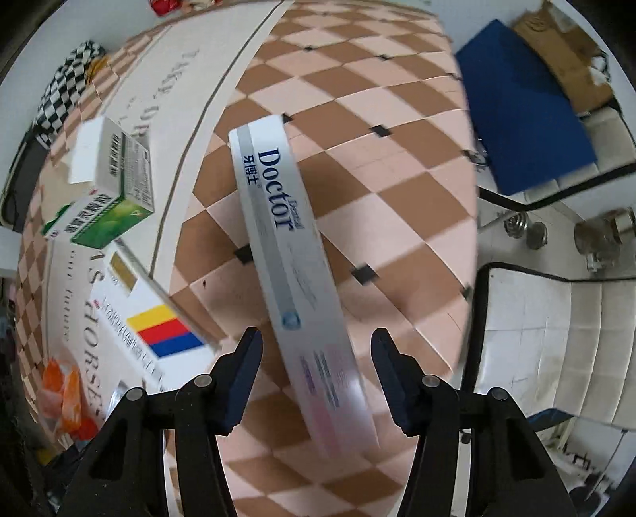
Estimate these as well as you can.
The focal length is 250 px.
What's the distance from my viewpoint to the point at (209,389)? about 6.7 centimetres
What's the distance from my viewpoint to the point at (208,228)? about 16.8 centimetres
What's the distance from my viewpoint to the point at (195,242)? about 16.8 centimetres
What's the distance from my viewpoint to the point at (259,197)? about 10.1 centimetres
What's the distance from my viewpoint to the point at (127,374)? about 16.1 centimetres
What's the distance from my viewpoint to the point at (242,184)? about 10.2 centimetres
